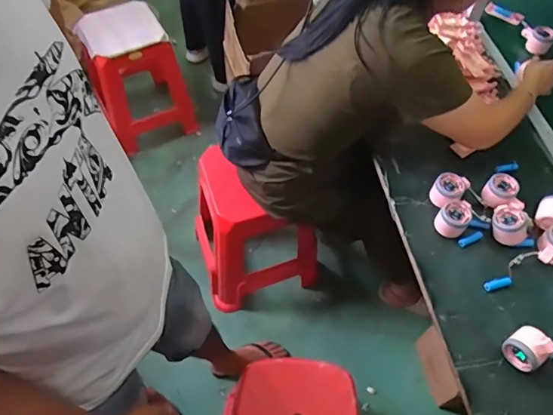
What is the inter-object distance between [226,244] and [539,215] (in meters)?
0.740

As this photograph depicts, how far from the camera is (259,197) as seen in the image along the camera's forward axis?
111.3cm

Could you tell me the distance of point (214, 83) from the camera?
1.879 m

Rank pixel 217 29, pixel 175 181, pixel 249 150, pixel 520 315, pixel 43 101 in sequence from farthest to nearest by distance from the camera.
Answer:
1. pixel 175 181
2. pixel 217 29
3. pixel 249 150
4. pixel 520 315
5. pixel 43 101

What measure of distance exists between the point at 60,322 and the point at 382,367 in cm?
119.2

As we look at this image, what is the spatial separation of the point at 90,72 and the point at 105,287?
115.6 cm

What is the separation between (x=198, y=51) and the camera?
6.161 ft

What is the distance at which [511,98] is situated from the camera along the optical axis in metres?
0.917

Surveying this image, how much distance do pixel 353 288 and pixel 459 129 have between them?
78.9 cm

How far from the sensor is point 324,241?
1.533m

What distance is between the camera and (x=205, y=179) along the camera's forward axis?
1.275 meters

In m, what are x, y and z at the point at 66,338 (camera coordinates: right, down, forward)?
(-0.233, 0.145, 0.506)

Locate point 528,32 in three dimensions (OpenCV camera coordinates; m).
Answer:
(0.627, -0.435, 1.142)

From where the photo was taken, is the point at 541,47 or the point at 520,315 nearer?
the point at 520,315

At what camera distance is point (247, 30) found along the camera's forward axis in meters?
1.512

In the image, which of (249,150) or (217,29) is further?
(217,29)

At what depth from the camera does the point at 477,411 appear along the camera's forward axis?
0.724 metres

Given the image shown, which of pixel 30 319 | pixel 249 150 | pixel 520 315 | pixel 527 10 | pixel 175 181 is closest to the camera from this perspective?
pixel 30 319

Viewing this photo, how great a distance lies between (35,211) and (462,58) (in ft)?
3.255

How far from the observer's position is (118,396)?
2.386 feet

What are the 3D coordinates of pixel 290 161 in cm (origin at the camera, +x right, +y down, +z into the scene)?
(3.1, -10.3, 101.2)

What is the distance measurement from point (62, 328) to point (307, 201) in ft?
2.271

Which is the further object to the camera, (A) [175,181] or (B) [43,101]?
(A) [175,181]
